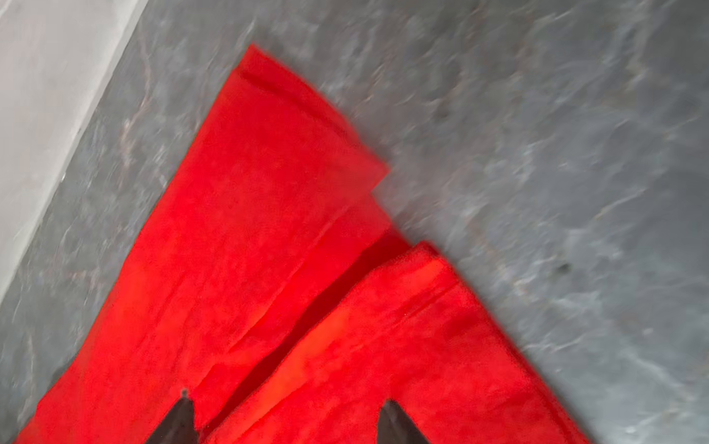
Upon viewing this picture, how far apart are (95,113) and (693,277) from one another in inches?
14.93

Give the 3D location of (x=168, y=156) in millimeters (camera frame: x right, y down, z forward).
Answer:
(-141, -46, 239)

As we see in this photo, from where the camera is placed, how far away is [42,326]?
31.8 centimetres

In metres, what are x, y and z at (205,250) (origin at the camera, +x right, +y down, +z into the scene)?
(-0.106, 0.019, 0.228)

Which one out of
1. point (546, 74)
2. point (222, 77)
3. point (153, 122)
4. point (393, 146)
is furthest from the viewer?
point (153, 122)

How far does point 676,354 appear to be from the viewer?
0.508 feet

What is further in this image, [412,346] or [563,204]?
[412,346]

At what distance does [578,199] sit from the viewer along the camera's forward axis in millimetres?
161

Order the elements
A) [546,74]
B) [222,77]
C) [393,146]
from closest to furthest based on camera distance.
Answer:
[546,74]
[393,146]
[222,77]

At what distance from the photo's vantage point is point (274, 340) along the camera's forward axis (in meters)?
0.215

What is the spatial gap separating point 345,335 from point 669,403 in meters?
0.128

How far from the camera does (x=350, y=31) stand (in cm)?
18.7

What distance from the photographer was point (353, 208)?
0.191 meters

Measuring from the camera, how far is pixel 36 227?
315 mm

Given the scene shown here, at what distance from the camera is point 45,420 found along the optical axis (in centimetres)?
30.9

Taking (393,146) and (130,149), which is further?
(130,149)

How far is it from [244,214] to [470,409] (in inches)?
6.14

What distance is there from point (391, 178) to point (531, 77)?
7.0 cm

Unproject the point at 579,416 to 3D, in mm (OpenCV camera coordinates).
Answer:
(91, 76, 167)

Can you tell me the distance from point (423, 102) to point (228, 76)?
0.414 ft

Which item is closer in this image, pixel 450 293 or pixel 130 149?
pixel 450 293

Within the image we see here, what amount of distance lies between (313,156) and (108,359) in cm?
25.3

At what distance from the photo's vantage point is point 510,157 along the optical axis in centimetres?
16.7
